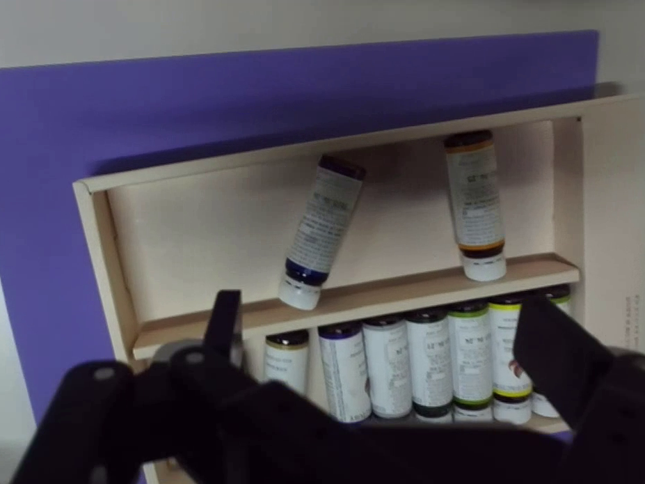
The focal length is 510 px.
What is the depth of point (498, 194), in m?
0.27
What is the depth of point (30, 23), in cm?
24.4
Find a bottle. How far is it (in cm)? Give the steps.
Position in the image: (337, 182)
Edge pixels: (294, 307), (345, 161)
Size in the image = sqrt((345 - 294)^2 + (307 - 161)^2) = 155 px
True size ≈ 8.0 cm
Distance from the camera = focal length * true size / size in the image = 510 * 8.0 / 155 = 26.3 cm
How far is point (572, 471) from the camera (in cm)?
7.5
